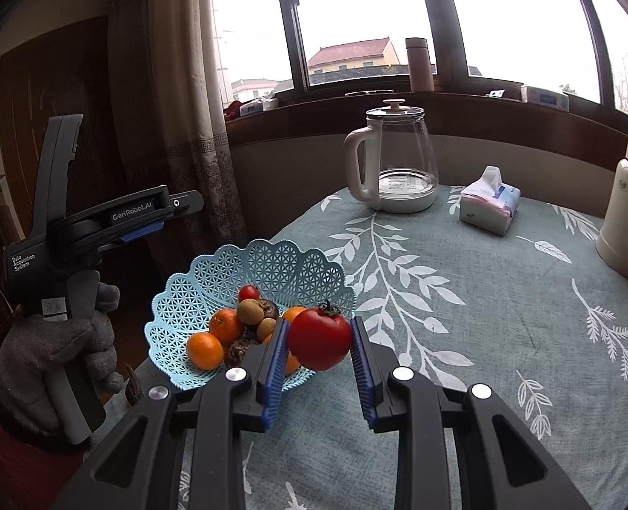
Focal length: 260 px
How far away does the spot at pixel (333, 146) sit from the point where this was shot? Round it. -> I'd say 76 cm.
For this image, is the spot at pixel (439, 357) less than 9.6 cm away from the camera? Return a boolean. -> False
Measure the straight-line distance from the spot at pixel (521, 251) to the spot at pixel (351, 65). Round it. -> Roughly 79 cm in a straight line.
From the camera, how far is the spot at pixel (129, 187)? Round it. -> I'd estimate 120 cm.
